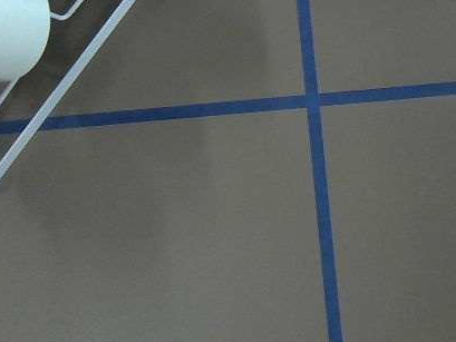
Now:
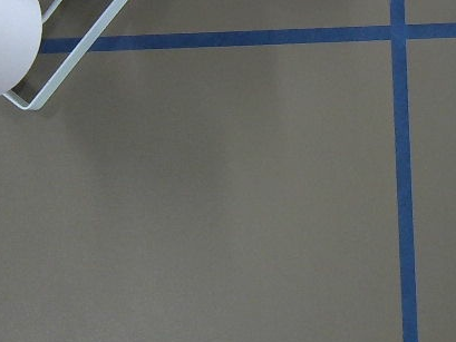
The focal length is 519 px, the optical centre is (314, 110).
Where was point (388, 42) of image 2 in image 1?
[304, 110]
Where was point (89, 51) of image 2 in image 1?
[39, 131]
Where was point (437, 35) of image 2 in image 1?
[347, 101]
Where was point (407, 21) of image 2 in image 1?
[320, 91]
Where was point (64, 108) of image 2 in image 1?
[17, 183]
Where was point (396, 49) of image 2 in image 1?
[311, 116]
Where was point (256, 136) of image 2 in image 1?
[190, 199]
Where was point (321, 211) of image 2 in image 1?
[251, 264]
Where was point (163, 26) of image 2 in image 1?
[104, 105]
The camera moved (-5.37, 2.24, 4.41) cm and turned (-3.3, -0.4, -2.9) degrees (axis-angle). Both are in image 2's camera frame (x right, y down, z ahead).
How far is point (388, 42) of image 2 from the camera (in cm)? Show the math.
Match in image 1: (304, 110)
Lens distortion: small
Without the rotation = (304, 110) rotated by (3.3, 0.4, 2.9) degrees = (308, 80)
Parallax in x = 308 - 388 = -80 px
Pixels from centre = 308 - 314 = -6 px
Depth = (focal length * move right - pixels from centre * move ahead) / parallax = (519 * (-5.37) - (-6) * 4.41) / (-80) = (-2787.03 - (-26.46)) / (-80) = -2760.57 / (-80) = 34.5 cm
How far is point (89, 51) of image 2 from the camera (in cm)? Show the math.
Match in image 1: (39, 131)
Lens distortion: small
Without the rotation = (39, 131) rotated by (3.3, 0.4, 2.9) degrees = (44, 87)
Parallax in x = 44 - 89 = -45 px
Pixels from centre = 44 - 314 = -270 px
Depth = (focal length * move right - pixels from centre * move ahead) / parallax = (519 * (-5.37) - (-270) * 4.41) / (-45) = (-2787.03 - (-1190.7)) / (-45) = -1596.33 / (-45) = 35.5 cm
